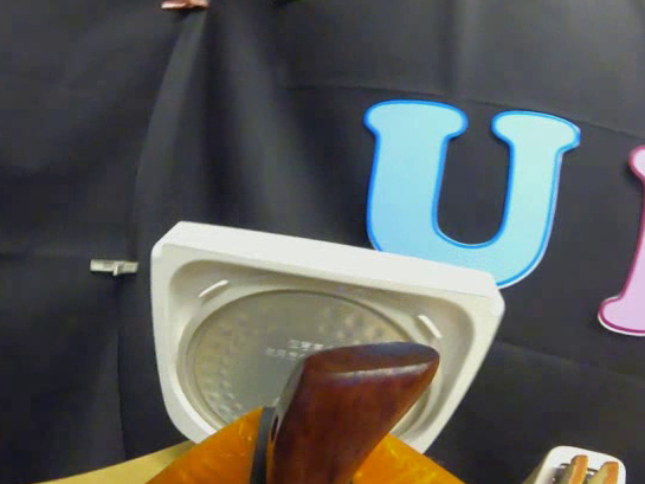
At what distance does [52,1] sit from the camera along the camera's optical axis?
56.5 cm

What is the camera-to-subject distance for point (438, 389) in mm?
242

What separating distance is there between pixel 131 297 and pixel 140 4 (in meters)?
0.849

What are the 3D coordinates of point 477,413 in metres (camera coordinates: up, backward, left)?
(-0.304, -0.508, -0.248)

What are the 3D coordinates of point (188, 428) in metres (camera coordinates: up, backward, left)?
(-0.178, -0.269, 0.109)

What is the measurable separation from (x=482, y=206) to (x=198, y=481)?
521 millimetres

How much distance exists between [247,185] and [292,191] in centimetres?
9.0

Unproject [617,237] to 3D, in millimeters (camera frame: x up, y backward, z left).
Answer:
(8, -423, -422)

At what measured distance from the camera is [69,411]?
2.483 ft

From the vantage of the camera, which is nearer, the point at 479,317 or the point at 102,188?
the point at 479,317

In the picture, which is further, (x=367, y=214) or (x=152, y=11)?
(x=152, y=11)

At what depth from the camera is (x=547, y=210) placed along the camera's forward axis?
46.4 cm

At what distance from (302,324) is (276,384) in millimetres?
59

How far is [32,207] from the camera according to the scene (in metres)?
0.682

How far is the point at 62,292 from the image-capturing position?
0.753m

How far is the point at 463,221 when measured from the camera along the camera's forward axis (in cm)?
52.4

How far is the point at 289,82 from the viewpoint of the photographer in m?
0.650

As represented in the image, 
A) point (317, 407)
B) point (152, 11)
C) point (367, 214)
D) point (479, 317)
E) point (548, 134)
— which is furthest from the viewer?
point (152, 11)

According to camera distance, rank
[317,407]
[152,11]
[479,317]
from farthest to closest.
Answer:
[152,11], [479,317], [317,407]

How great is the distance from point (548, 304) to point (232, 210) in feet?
1.904

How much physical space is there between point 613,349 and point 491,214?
1.003 ft

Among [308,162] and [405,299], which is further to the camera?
[308,162]

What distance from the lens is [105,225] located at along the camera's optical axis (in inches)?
32.75
